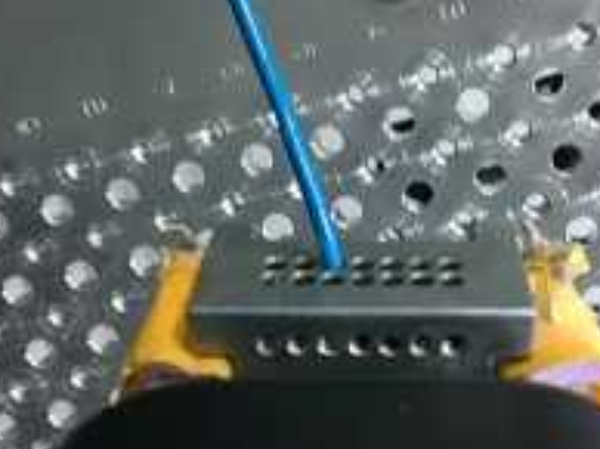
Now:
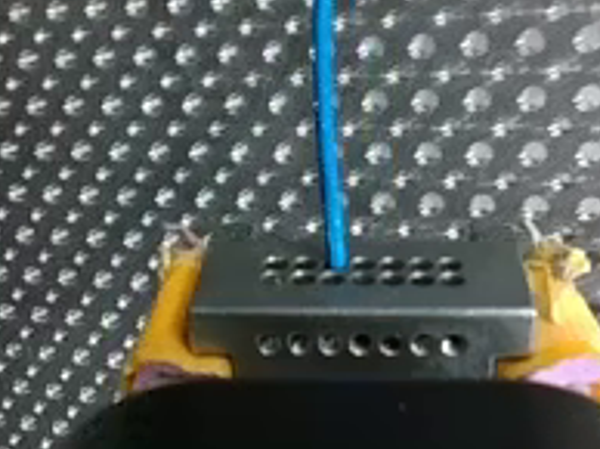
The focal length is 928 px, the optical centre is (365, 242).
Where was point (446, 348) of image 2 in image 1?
moved
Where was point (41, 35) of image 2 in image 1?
out of view
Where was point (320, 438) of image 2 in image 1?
on the gripper
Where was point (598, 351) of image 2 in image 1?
on the gripper
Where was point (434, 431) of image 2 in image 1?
on the gripper
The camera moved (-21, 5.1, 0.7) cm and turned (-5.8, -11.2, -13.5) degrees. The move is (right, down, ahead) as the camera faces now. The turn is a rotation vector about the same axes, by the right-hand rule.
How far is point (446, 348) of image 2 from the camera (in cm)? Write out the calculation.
Same point in image 1: it moved, so can't triangulate
Depth ≈ 11.3 cm
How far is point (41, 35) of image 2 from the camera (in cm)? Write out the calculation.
Same point in image 1: out of view, so can't triangulate
Depth ≈ 42.6 cm
